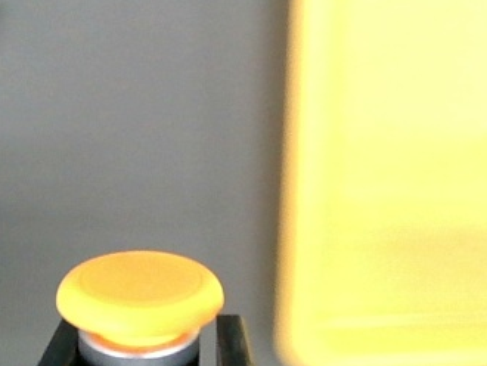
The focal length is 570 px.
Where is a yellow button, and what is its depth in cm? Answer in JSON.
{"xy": [136, 298], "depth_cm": 12.7}
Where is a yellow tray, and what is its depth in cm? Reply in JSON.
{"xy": [464, 232], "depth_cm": 39.1}
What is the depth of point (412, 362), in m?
0.388
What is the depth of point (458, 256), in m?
0.396
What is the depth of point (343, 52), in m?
0.351
